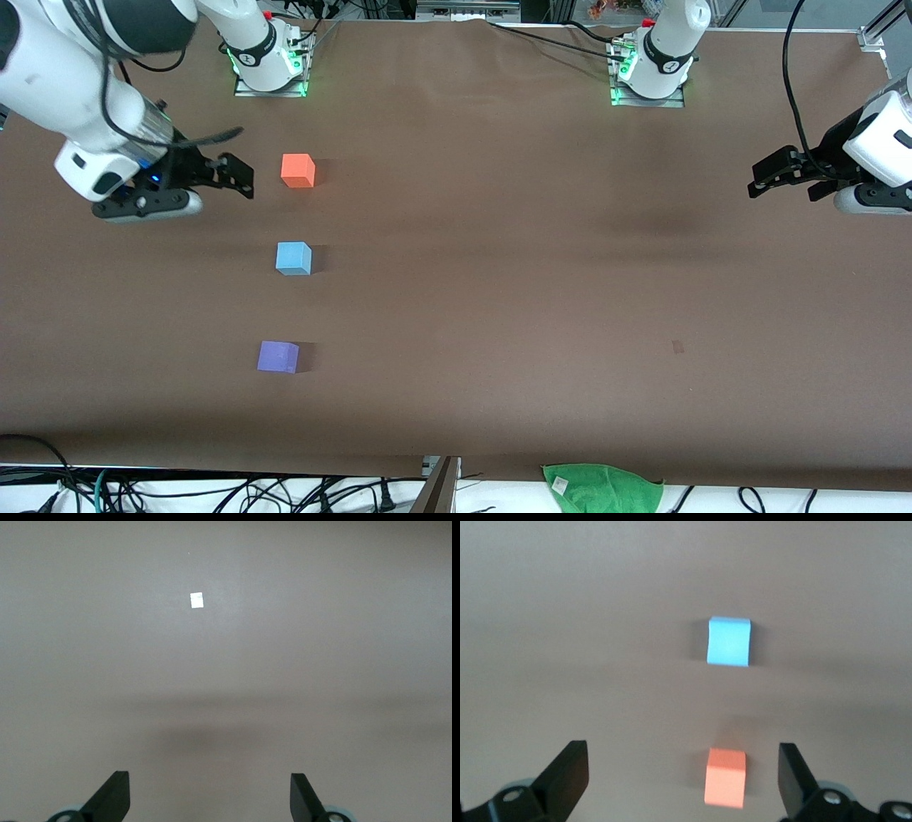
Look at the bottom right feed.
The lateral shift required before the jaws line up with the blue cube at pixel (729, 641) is 2 inches to the right.
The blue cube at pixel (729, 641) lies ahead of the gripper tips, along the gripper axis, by 12 inches.
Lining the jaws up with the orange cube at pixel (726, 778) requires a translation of 2 inches to the right and 8 inches down.
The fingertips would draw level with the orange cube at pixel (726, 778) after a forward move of 12 inches.
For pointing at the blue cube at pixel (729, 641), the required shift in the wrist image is up.
